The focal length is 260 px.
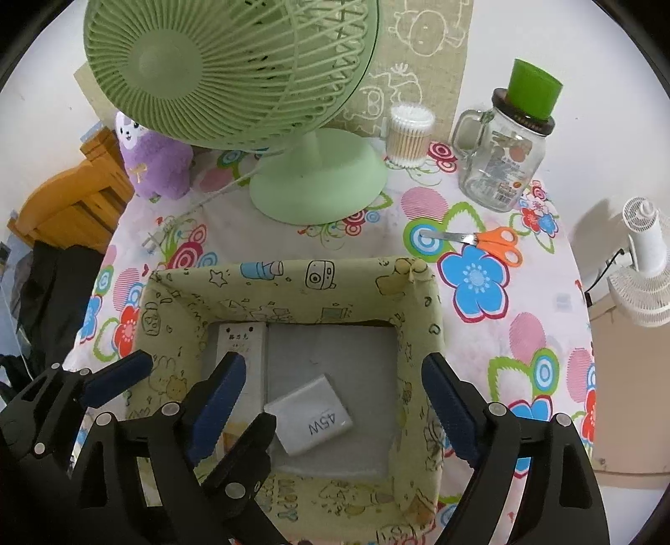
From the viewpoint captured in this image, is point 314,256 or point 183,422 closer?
point 183,422

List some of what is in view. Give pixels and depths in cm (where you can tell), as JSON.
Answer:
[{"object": "green cup", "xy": [534, 91]}, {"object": "green desk fan", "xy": [310, 185], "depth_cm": 27.6}, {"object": "yellow-green fabric bin", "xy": [293, 273], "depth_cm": 14.6}, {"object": "long white power strip", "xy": [243, 340], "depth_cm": 20.1}, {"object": "cotton-swab tub", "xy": [408, 134], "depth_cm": 25.7}]

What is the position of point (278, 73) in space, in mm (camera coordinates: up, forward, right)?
(106, 93, -27)

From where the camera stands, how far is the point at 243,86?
9.9 cm

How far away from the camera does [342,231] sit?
27.1 centimetres

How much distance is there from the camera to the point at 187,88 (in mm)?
94

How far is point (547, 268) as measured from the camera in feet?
0.758

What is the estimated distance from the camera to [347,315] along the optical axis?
192 mm

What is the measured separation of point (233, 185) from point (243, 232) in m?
0.093

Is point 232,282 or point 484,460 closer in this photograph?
point 484,460

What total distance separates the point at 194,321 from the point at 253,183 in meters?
0.194

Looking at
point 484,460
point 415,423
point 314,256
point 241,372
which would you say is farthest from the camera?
point 314,256

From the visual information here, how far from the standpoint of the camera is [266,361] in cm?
20.1

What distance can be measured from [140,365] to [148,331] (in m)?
0.032

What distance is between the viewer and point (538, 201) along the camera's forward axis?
273mm

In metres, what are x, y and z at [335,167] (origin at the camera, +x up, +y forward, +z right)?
(0.139, 0.280, 0.003)

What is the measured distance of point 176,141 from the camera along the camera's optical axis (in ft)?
0.871

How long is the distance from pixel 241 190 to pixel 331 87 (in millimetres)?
233
